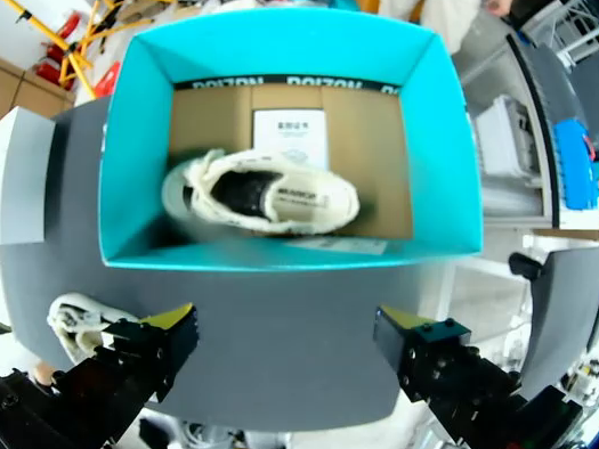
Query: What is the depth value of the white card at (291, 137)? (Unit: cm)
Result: 34.7 cm.
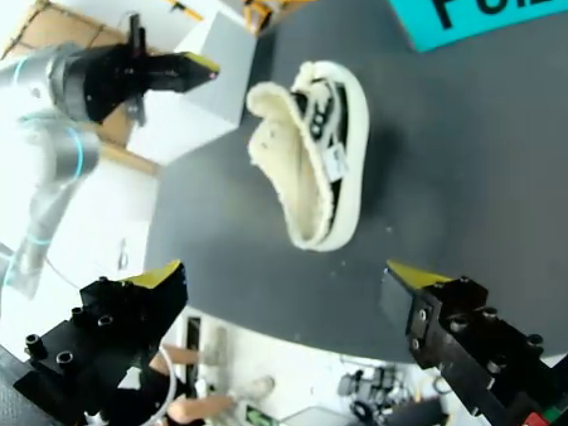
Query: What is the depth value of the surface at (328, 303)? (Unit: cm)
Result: 30.7 cm.
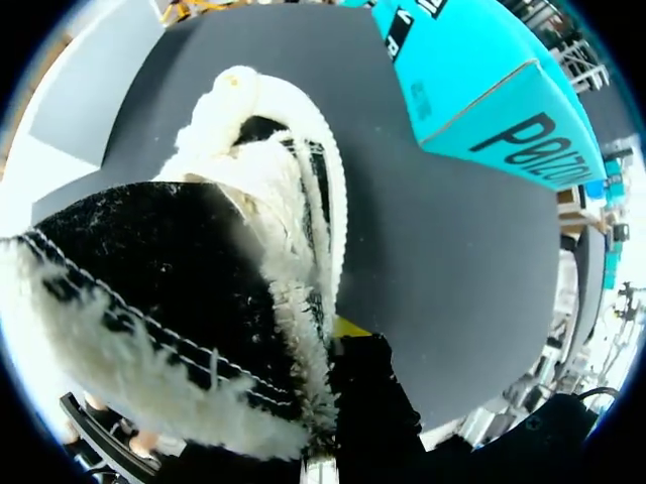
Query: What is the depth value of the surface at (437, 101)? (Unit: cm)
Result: 13.9 cm.
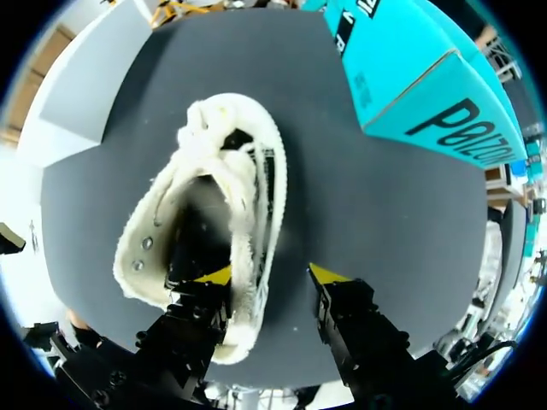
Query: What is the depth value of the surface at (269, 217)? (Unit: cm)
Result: 13.0 cm.
